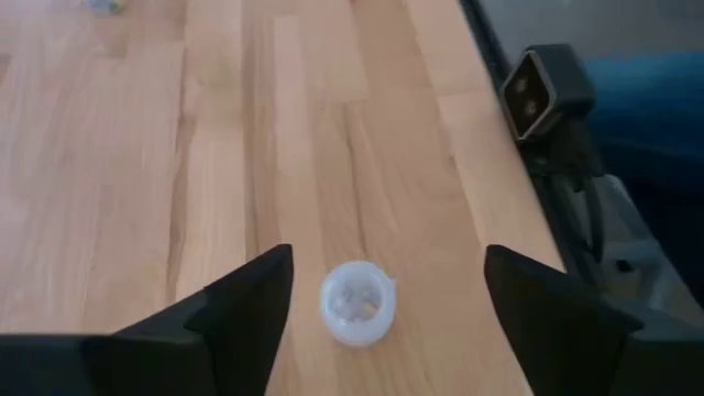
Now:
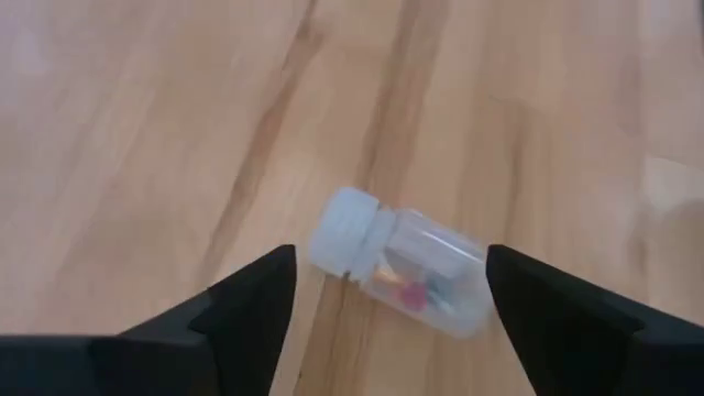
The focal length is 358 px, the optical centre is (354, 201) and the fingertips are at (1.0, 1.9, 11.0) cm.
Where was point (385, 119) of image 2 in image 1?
[253, 152]
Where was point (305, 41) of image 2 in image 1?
[184, 126]
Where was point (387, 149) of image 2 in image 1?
[260, 172]
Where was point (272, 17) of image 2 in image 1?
[157, 121]
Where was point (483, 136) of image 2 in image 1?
[322, 135]
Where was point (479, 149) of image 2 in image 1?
[321, 145]
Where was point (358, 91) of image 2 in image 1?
[229, 143]
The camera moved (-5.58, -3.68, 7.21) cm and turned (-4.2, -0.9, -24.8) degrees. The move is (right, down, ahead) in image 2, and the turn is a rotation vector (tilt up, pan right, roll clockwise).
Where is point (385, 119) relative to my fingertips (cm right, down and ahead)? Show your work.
In image 1: (253, 152)
Lens distortion: small
Without the rotation = (253, 152) rotated by (4.2, 0.9, 24.8) degrees = (293, 89)
Parallax in x = 293 − 385 = -92 px
Pixels from centre = 293 − 354 = -61 px
Depth = (focal length × move right − pixels from centre × move ahead) / parallax = (358 × (-5.58) − (-61) × 7.21) / (-92) = (-1997.64 − (-439.81)) / (-92) = -1557.83 / (-92) = 16.9 cm
Right of the camera = (x − centre x) × depth / focal length = (385 − 354) × 16.9 / 358 = 1.5 cm
Down from the camera = (y − centre y) × depth / focal length = (119 − 201) × 16.9 / 358 = -3.9 cm
From the fingertips = (right, down, depth) − fingertips = (1.5, -3.9, 16.9) − (1.0, 1.9, 11.0) = (0.5, -5.8, 5.9) cm
Would the fingertips close on that exact spot? no
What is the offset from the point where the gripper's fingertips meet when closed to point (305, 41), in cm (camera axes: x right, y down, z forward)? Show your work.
In image 1: (184, 126)
Lens distortion: small
Without the rotation = (184, 126) rotated by (4.2, 0.9, 24.8) degrees = (240, 34)
Parallax in x = 240 − 305 = -65 px
Pixels from centre = 240 − 354 = -114 px
Depth = (focal length × move right − pixels from centre × move ahead) / parallax = (358 × (-5.58) − (-114) × 7.21) / (-65) = (-1997.64 − (-821.94)) / (-65) = -1175.7 / (-65) = 18.1 cm
Right of the camera = (x − centre x) × depth / focal length = (305 − 354) × 18.1 / 358 = -2.5 cm
Down from the camera = (y − centre y) × depth / focal length = (41 − 201) × 18.1 / 358 = -8.1 cm
From the fingertips = (right, down, depth) − fingertips = (-2.5, -8.1, 18.1) − (1.0, 1.9, 11.0) = (-3.5, -10.0, 7.1) cm
Would the fingertips close on that exact spot? no
